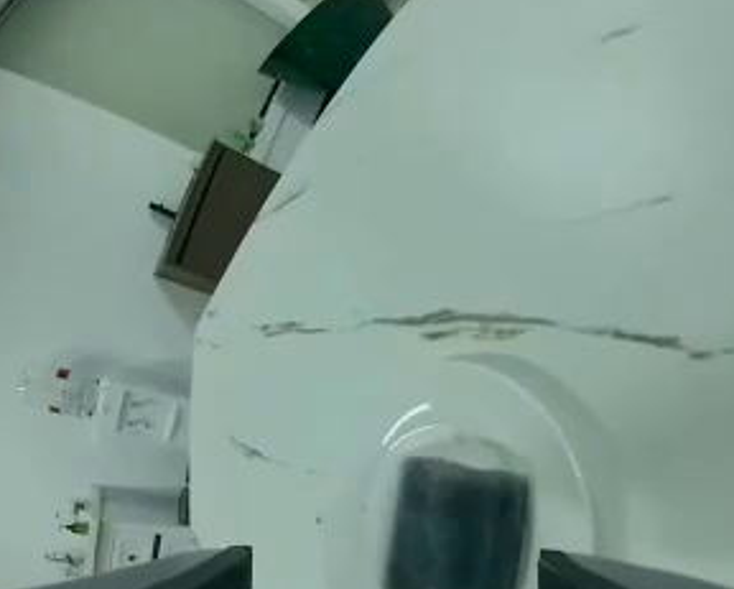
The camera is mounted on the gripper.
Query: The round white plate seen at (546, 480) closer than the point at (143, 439)?
Result: yep
Query: More than 200 in between the camera and the point at (156, 541)?
Result: nope
Query: Camera-to-point at (166, 62) range? Use inches.
Result: around 108 in
Query: In the actual world, the round white plate seen at (546, 480) is how far from the point at (166, 62)? Use inches.
Result: around 143 in
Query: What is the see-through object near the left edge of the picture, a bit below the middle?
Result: It looks like a clear plastic bottle with small red markings, lying sideways in the view.
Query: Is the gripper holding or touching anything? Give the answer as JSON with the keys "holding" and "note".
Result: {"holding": null, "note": "The jaws look open, with a dark blurry item between them; no firm grip is visible, but contact with the right jaw can't be ruled out."}
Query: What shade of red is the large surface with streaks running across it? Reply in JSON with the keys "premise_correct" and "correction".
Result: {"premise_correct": false, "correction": "The large streaked surface is white, not red."}
